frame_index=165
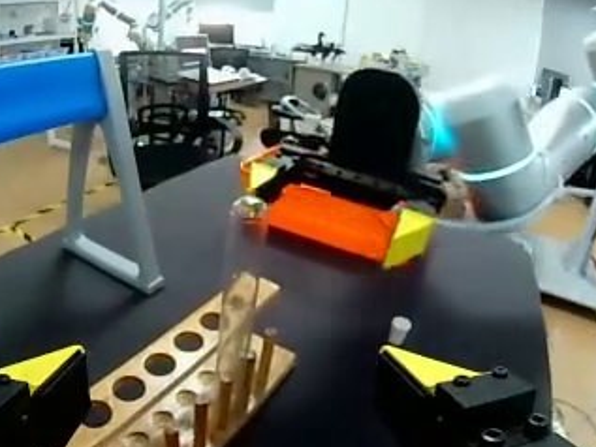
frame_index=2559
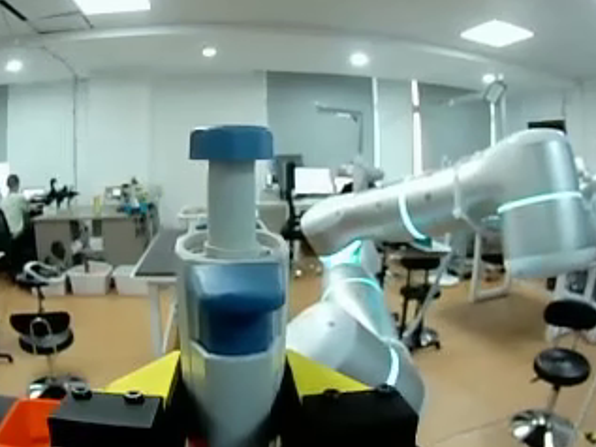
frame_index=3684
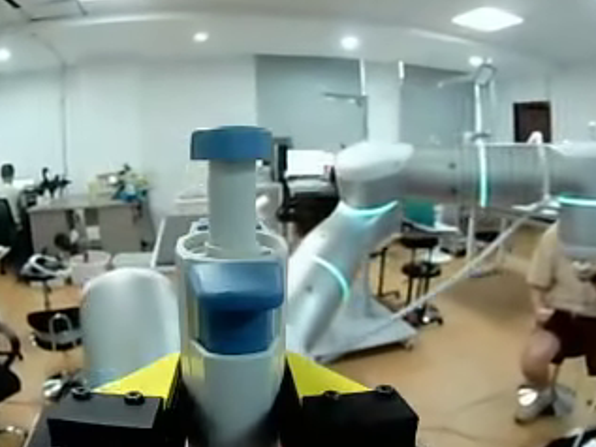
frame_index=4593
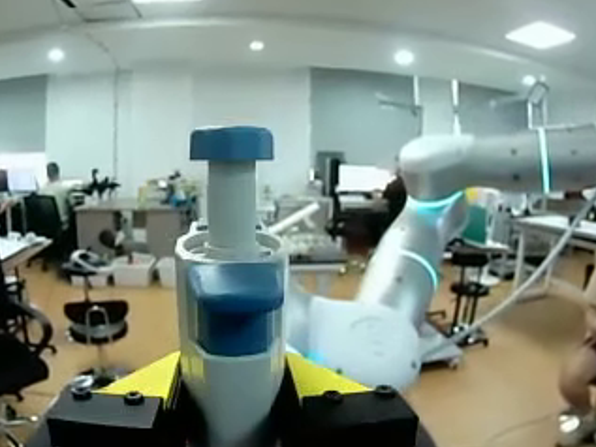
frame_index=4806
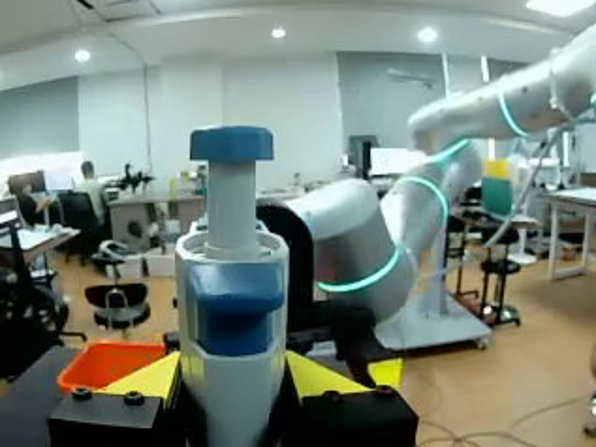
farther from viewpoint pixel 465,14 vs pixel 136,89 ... pixel 136,89
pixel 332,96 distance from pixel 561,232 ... 349.6 centimeters
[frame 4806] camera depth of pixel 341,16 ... 367.0 centimeters
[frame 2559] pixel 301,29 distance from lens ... 366.5 centimeters
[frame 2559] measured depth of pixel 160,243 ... 239.4 centimeters
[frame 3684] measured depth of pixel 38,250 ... 333.3 centimeters
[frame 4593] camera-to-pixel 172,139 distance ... 495.9 centimeters
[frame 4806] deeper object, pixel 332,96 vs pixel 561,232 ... pixel 332,96
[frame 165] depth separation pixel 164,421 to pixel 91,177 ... 222.4 centimeters
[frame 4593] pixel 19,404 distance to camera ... 151.8 centimeters
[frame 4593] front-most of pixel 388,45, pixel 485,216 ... pixel 485,216
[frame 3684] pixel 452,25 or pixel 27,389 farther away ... pixel 452,25
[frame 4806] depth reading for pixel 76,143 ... 501.0 centimeters
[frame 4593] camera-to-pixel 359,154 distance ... 559.2 centimeters
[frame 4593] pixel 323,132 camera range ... 544.9 centimeters
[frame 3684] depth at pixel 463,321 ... 282.1 centimeters
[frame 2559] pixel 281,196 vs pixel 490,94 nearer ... pixel 490,94
